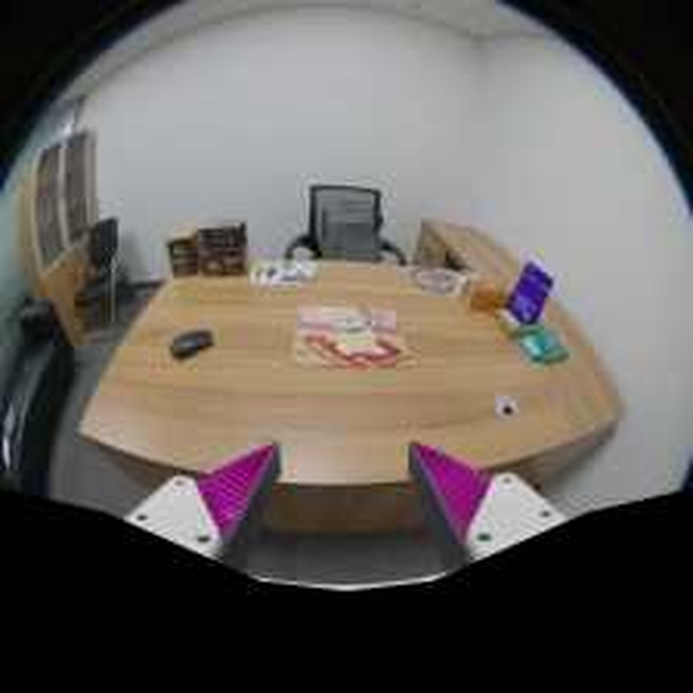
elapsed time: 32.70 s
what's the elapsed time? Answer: The elapsed time is 32.70 s.
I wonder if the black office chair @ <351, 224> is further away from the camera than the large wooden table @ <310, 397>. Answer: yes
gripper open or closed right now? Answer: Open, jaws apart
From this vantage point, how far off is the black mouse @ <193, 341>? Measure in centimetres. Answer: about 53.3cm
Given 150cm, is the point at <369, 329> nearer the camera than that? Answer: yes
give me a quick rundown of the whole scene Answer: An office with a big curved wooden desk, with a black mesh chair behind it and plain white walls. The desk has a computer mouse, a mat with a cartoon picture, some boxes and a few small colourful packages. A tall cabinet, another black chair and part of a dark sofa are on the left.
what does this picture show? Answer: A wide fisheye view of a wooden office desk with assorted items on it, seen from behind a two-jaw gripper with magenta ribbed pads.
